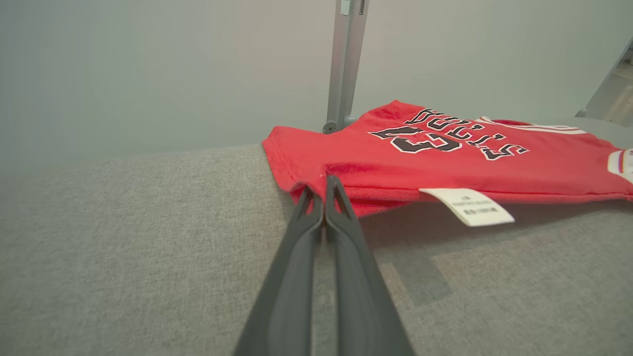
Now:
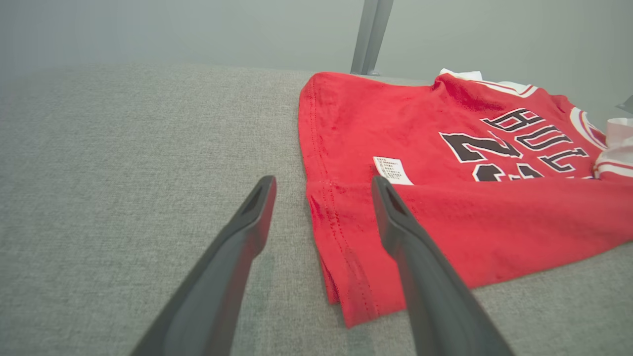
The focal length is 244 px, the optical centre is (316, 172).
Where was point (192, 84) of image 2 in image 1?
[128, 207]
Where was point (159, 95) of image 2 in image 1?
[73, 241]
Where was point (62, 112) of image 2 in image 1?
out of view
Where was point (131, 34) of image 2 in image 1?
[57, 113]
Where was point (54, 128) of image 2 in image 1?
out of view
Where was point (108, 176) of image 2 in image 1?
out of view
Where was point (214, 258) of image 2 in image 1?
on the gripper
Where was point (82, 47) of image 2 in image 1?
out of view
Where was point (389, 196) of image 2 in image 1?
on the gripper
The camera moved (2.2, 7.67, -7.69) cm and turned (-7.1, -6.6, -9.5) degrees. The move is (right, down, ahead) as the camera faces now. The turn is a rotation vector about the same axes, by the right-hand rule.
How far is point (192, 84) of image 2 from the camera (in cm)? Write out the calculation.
Match in image 1: (128, 207)
Lens distortion: small
With the camera's turn undone = (128, 207) rotated by (7.1, 6.6, 9.5) degrees = (169, 148)
Parallax in y = 148 - 84 = 64 px
Pixels from centre = 148 - 172 = -24 px
Depth = (focal length * move down - pixels from centre * move ahead) / parallax = (244 * 7.67 - (-24) * (-7.69)) / 64 = (1871.48 - 184.56) / 64 = 1686.92 / 64 = 26.4 cm
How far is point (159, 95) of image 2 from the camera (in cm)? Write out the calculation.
Match in image 1: (73, 241)
Lens distortion: too large to triangulate
Depth by eye: about 23.5 cm
